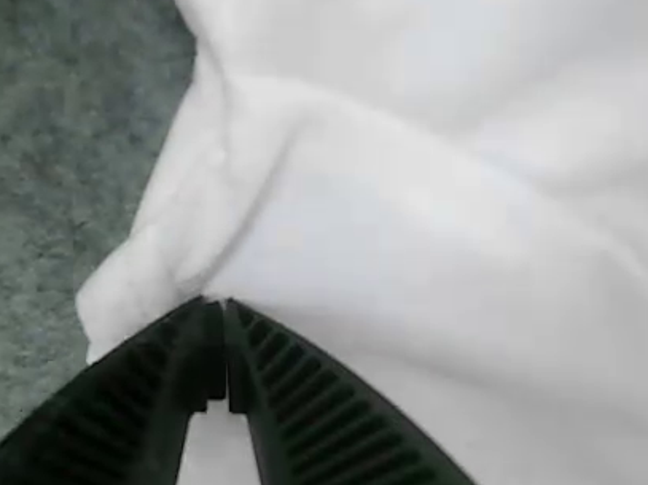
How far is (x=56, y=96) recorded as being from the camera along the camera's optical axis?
0.358ft

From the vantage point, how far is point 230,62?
0.357 ft

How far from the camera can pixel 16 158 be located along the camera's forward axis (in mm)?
112

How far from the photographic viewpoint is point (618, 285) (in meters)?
0.13

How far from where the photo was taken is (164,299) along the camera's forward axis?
0.12 meters

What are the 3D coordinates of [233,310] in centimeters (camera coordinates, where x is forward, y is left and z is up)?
(12.2, 1.5, -1.2)

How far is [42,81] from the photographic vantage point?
10.8 centimetres

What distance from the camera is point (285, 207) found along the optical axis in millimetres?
121

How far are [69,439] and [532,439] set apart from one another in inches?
3.58

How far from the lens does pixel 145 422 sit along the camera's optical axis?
0.322 ft

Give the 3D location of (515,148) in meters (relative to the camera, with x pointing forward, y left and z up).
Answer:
(0.121, -0.031, 0.015)

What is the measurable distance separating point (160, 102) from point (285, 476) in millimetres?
59

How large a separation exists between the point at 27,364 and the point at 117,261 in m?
0.03

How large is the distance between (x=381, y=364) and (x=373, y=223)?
2.8 centimetres

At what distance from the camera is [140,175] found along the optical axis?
4.56 inches

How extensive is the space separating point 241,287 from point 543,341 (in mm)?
56

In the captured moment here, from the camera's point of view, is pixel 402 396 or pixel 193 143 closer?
pixel 193 143

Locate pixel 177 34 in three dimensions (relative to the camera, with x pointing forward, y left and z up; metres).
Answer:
(0.108, 0.022, 0.032)

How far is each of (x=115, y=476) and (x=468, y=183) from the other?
0.07 meters

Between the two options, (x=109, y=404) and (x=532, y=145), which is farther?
(x=532, y=145)
